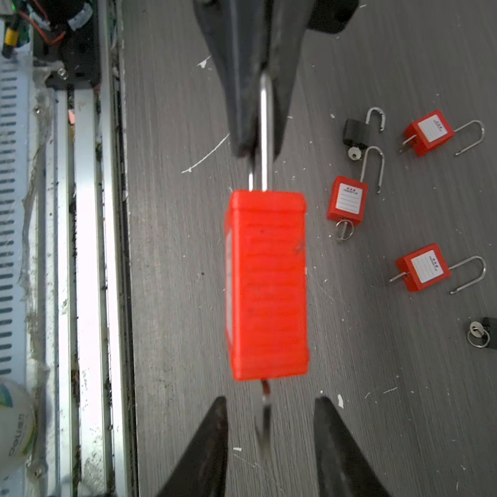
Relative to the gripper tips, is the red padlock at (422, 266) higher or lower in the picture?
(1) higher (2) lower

1

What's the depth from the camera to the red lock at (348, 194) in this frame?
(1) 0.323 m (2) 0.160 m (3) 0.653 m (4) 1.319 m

1

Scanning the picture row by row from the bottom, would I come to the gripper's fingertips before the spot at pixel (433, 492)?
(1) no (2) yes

1

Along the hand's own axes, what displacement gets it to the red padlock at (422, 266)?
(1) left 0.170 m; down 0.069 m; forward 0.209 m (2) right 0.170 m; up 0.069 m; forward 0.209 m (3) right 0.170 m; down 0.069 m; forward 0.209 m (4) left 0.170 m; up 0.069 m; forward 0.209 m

3

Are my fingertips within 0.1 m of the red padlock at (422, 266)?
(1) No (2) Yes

1

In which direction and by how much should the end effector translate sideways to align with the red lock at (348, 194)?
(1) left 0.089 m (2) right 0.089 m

2

